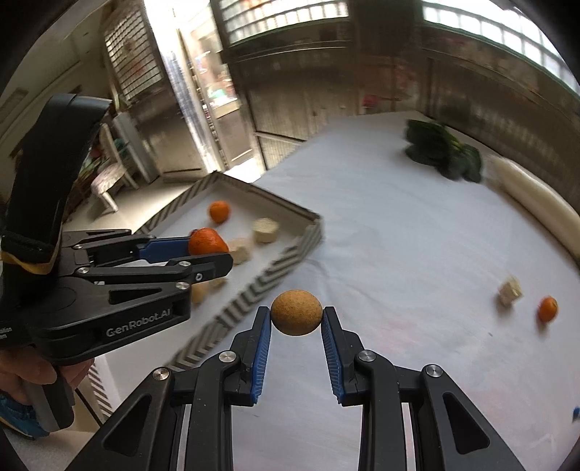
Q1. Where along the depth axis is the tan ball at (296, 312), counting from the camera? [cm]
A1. 11.1 cm.

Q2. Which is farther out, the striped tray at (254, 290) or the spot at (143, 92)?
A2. The spot at (143, 92).

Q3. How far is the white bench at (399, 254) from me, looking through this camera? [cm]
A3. 23.0 cm.

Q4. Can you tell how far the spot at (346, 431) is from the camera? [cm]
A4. 13.8 cm.

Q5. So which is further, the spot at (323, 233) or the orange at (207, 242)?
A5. The spot at (323, 233).

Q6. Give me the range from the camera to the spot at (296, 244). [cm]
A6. 21.8 cm.

